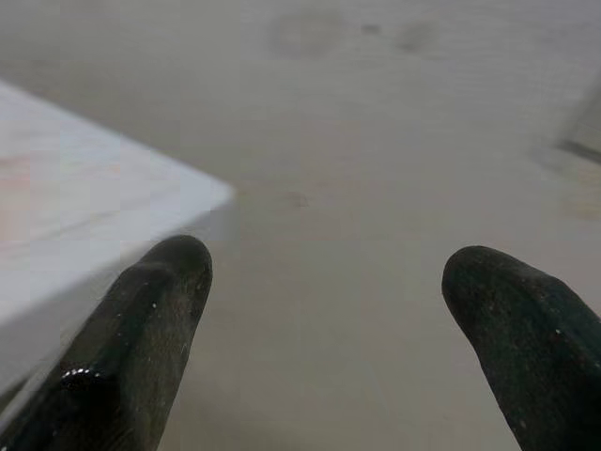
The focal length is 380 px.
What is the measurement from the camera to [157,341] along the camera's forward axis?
0.220 feet

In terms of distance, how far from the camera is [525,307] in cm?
7.1

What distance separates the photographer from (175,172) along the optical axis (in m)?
0.348

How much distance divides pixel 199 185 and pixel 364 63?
20.2cm

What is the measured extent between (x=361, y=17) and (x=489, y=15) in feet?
0.374

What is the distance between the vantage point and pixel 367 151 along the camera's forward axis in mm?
404

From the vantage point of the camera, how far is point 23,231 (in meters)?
0.216

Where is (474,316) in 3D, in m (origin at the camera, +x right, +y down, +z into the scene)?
(0.039, 0.022, 0.088)

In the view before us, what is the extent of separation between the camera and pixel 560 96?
0.322 metres

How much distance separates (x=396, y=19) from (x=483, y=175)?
0.552ft

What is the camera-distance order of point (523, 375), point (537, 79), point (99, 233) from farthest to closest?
point (537, 79) > point (99, 233) > point (523, 375)

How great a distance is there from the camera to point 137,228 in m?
0.264

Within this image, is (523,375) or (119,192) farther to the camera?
(119,192)

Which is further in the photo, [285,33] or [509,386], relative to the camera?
[285,33]

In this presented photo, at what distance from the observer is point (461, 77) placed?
1.143 ft

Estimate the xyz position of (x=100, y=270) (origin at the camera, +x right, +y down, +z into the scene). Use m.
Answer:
(-0.123, 0.028, 0.228)

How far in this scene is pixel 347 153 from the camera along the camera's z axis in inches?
16.26

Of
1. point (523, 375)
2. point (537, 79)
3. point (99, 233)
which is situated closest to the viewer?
point (523, 375)

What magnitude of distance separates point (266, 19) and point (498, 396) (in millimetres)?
420

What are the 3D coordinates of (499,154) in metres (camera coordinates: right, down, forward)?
(0.182, -0.064, 0.355)

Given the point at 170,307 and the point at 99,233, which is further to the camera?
the point at 99,233

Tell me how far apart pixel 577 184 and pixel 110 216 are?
38.5 centimetres
